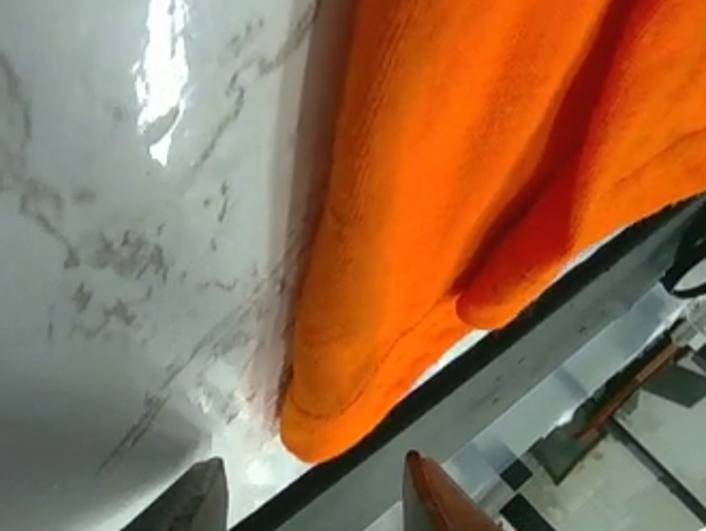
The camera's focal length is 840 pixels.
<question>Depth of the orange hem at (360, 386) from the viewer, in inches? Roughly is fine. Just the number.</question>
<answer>6</answer>
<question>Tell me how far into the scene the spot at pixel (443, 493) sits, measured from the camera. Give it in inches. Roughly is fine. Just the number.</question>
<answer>5</answer>
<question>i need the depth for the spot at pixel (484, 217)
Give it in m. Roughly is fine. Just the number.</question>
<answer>0.14</answer>
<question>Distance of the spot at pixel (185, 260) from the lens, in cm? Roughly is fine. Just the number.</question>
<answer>9</answer>
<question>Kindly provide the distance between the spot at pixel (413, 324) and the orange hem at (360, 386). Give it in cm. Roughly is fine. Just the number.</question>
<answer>2</answer>
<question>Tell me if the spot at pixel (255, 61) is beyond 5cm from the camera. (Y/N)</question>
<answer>Y</answer>
